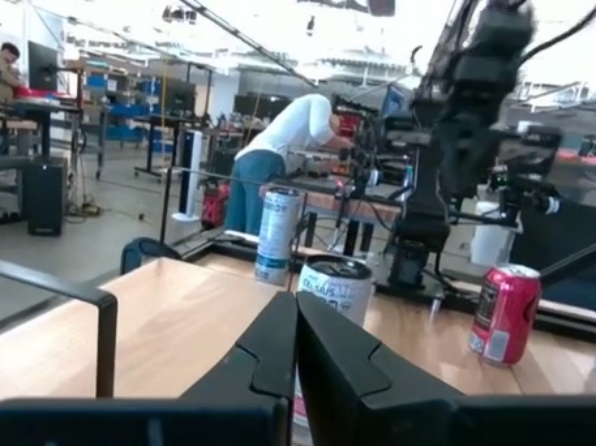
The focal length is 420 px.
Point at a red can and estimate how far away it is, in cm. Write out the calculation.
Location: (511, 288)
Opposite edges: (493, 362), (518, 264)
Apparent size = sqrt((518 - 493)^2 + (362 - 264)^2) = 101 px
Physical size ≈ 12.8 cm
Distance from the camera = focal length * physical size / apparent size = 420 * 12.8 / 101 = 53.2 cm
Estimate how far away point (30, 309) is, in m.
2.238
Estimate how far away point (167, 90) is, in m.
4.552
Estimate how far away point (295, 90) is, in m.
4.601
